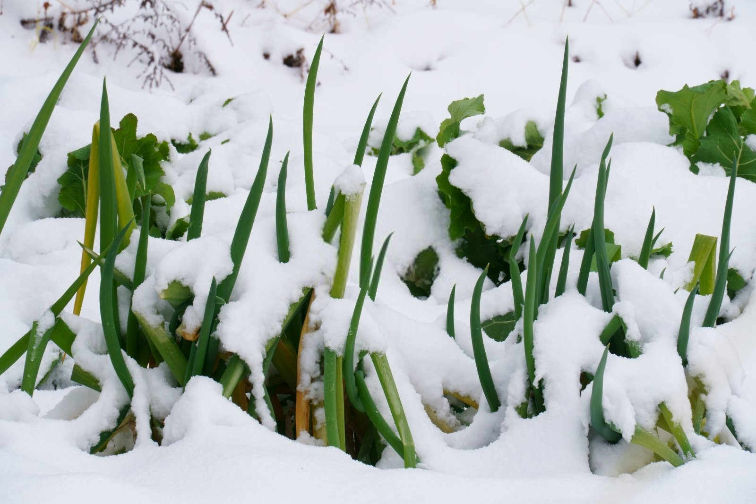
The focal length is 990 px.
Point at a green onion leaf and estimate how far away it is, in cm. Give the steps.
Position in the image: (378, 190)
Opposite edges: (360, 286), (408, 75)
Apparent span = sqrt((408 - 360)**2 + (286 - 75)**2) = 216 px
Real span ~ 23.0 cm
Distance = focal length * real span / apparent span = 990 * 23.0 / 216 = 105.4 cm
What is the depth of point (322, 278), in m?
1.107
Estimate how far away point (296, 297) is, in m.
1.088
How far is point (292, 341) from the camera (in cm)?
115.2
